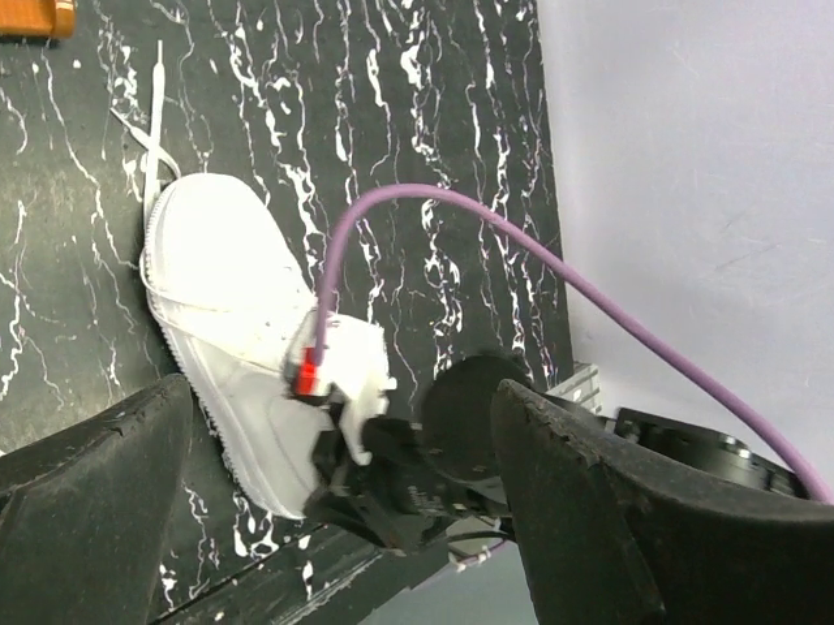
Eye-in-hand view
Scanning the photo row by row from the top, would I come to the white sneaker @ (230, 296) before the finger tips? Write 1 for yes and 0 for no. 1
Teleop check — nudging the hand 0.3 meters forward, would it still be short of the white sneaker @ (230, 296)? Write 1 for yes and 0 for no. 0
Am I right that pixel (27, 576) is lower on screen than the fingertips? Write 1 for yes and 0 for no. 1
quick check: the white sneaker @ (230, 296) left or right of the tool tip Left
